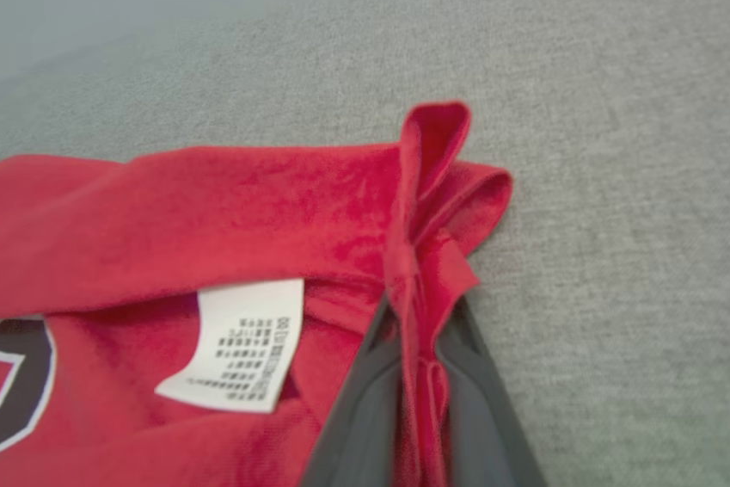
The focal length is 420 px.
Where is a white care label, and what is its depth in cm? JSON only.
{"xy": [232, 376], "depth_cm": 9.6}
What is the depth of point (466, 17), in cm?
16.8
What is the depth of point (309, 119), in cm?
15.0
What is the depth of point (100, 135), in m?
0.186
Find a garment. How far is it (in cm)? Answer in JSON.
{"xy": [129, 483], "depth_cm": 8.3}
